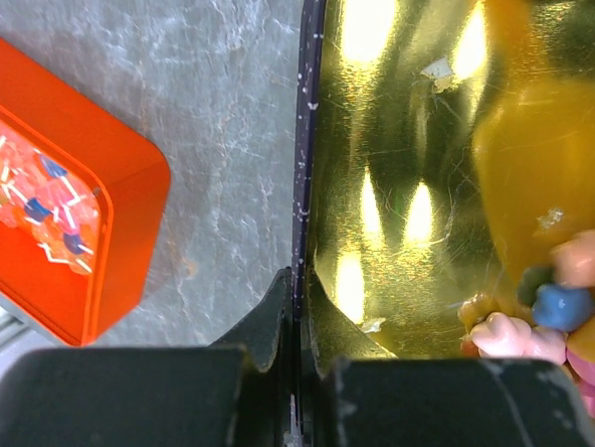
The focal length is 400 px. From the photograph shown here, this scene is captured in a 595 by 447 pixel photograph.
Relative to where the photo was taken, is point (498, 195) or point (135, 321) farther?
point (135, 321)

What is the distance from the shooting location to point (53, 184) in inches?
12.56

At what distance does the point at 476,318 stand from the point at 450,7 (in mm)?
134

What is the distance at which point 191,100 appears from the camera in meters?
0.238

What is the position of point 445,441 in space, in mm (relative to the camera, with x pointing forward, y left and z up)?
(29, -11, -16)

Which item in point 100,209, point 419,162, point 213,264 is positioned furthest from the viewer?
point 213,264

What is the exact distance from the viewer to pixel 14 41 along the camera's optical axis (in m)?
0.281

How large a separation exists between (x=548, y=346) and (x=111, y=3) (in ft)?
0.968

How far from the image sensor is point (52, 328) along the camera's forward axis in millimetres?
334

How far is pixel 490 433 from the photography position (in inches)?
1.16

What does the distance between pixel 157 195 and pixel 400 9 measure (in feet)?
0.650

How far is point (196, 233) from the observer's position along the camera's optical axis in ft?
0.947

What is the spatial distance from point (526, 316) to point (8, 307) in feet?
1.897

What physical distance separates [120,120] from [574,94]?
25.9 centimetres

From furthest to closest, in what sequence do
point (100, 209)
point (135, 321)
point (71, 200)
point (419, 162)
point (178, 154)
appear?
point (135, 321) → point (71, 200) → point (178, 154) → point (100, 209) → point (419, 162)

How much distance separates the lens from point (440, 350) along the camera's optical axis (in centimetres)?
19.4

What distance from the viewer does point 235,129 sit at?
234mm

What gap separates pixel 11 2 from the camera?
26.6cm

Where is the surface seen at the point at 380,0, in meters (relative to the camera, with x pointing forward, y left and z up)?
(0.135, -0.029, 0.077)

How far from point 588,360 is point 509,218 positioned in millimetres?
69

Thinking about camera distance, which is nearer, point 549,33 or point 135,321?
point 549,33

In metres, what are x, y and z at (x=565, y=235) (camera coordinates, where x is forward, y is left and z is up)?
(0.165, -0.114, -0.005)

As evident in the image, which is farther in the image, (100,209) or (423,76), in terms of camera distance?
(100,209)
